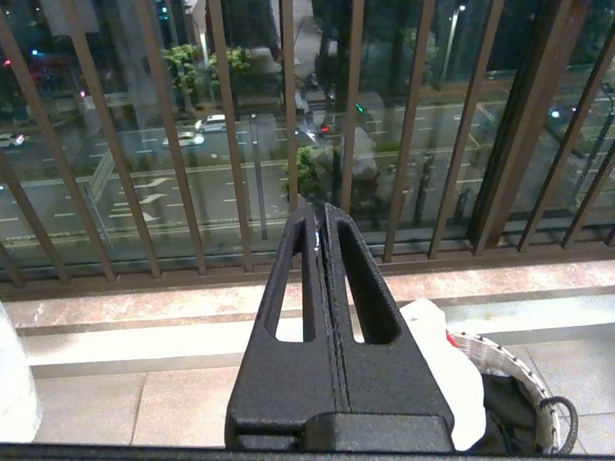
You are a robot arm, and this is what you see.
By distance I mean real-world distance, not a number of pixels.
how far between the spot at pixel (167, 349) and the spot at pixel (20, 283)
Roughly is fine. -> Estimated: 46 centimeters.
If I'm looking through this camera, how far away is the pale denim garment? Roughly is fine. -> I don't see a pale denim garment.
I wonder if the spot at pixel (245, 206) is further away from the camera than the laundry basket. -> Yes
